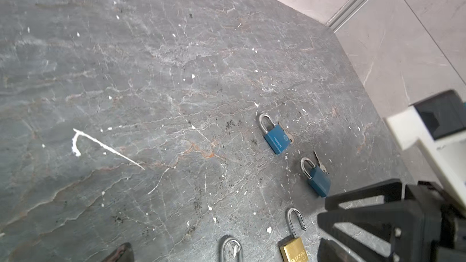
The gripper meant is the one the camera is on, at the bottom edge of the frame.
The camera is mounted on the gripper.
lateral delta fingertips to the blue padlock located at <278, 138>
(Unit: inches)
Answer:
Should be 3 inches to the right.
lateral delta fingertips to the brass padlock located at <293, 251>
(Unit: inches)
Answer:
Should be 3 inches to the right.
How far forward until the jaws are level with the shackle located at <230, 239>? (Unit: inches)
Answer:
Roughly 3 inches.
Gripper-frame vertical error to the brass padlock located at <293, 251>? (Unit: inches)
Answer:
Move the gripper 5 inches down.
